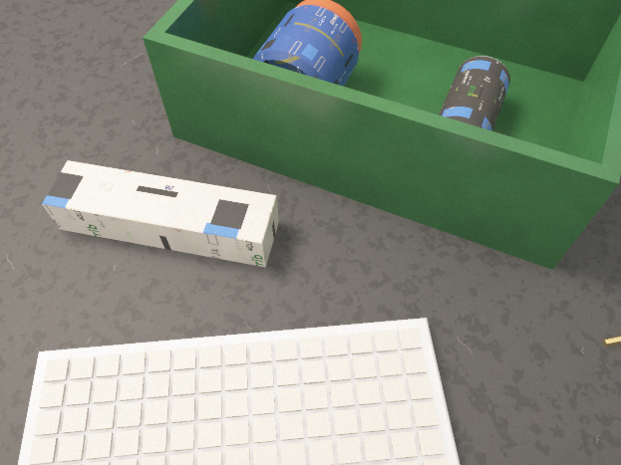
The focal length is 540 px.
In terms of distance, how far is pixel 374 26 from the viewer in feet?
2.103

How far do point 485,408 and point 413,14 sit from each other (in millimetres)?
430

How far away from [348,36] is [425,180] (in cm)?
17.6

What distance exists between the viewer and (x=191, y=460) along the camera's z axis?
368 mm

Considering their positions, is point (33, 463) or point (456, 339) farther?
point (456, 339)

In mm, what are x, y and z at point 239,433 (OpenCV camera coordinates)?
(-49, 140, 378)

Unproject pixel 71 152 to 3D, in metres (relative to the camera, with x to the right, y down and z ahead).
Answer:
(-0.238, -0.079, 0.540)

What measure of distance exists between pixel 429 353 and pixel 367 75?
1.062ft

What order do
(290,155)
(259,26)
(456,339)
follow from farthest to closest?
(259,26)
(290,155)
(456,339)

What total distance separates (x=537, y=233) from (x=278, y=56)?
27.0 centimetres

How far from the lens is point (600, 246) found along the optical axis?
479mm

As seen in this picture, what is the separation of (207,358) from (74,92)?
0.354 metres

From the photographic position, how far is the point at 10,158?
53.6 centimetres

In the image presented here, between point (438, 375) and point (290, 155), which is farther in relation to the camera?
point (290, 155)

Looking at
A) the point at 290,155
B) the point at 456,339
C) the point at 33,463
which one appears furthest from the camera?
the point at 290,155

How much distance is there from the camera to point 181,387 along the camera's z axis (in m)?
0.395

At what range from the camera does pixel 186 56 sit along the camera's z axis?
1.461 ft

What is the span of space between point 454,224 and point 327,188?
0.120 meters

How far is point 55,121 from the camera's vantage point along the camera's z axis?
0.563 metres

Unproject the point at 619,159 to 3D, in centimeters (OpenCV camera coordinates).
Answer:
(21.5, -5.1, 37.7)

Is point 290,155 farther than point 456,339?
Yes

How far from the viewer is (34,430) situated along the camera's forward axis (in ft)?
1.245

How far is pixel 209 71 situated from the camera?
17.65 inches
